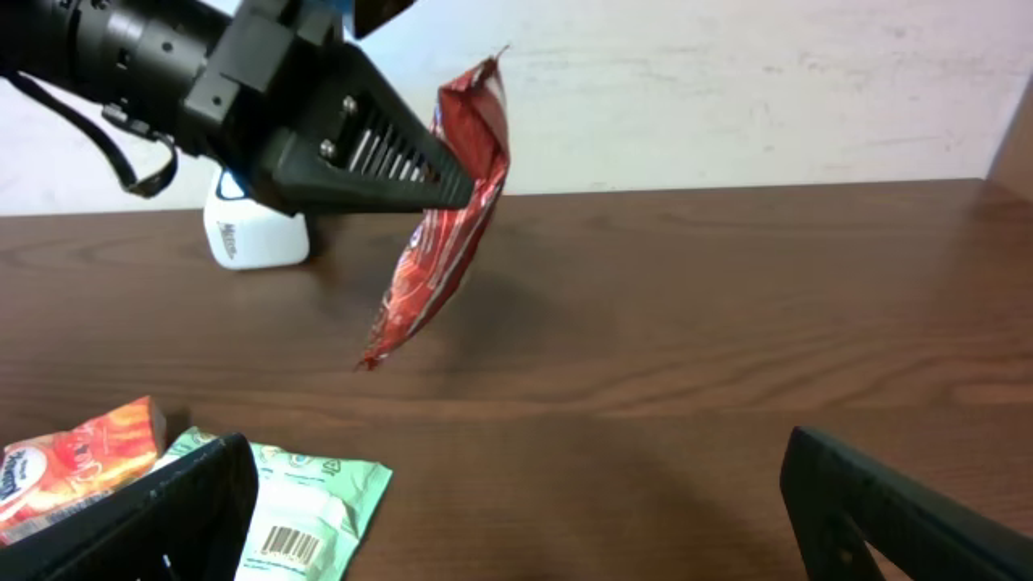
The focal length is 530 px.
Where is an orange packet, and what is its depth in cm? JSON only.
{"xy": [66, 468], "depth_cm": 26.7}
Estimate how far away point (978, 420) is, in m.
0.306
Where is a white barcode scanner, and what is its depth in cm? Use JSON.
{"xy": [255, 236], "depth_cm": 47.3}
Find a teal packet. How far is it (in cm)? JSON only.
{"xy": [320, 493], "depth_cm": 25.3}
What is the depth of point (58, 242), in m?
0.557
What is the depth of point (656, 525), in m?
0.257
